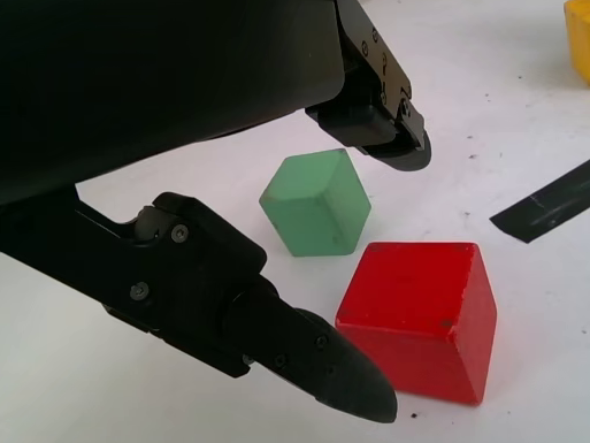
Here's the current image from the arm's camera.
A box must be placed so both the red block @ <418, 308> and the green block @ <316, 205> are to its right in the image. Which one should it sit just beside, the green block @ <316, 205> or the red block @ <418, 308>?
The green block
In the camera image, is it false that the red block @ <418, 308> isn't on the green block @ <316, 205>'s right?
Yes
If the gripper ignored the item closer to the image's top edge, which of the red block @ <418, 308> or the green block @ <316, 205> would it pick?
The red block
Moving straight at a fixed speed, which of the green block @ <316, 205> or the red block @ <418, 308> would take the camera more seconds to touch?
The green block
